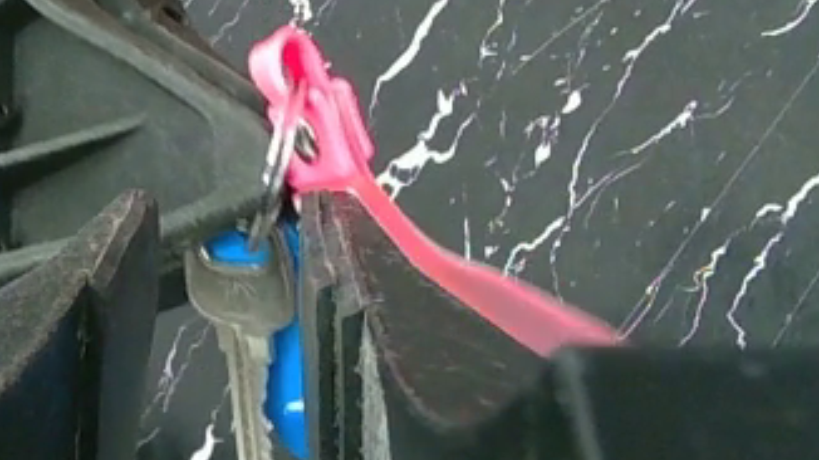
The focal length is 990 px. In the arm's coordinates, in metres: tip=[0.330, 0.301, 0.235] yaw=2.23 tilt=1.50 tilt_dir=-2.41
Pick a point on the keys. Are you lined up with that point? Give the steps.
Keys: at (242, 363)
Where the gripper would land if it went straight down: (800, 446)
Offset right in the picture ≈ -0.026 m
Offset up in the picture ≈ -0.011 m (measured parallel to the ground, though from here the point appears above the landing spot)
Picture right, in the arm's axes = (cos(yaw), sin(yaw)) = (cos(2.23), sin(2.23)) = (-0.612, 0.790)
Picture up, in the arm's axes = (-sin(yaw), cos(yaw)) = (-0.790, -0.612)
Move = offset right × picture right + offset up × picture up = -0.026 × (-0.612, 0.790) + (-0.011) × (-0.790, -0.612) = (0.025, -0.014) m
New position = tip + move = (0.330, 0.301) + (0.025, -0.014) = (0.355, 0.287) m
Distance to move = √(0.025² + (-0.014)²) = 0.029 m
Lined up (within 0.02 m)? 0.029 ≥ 0.02, so no
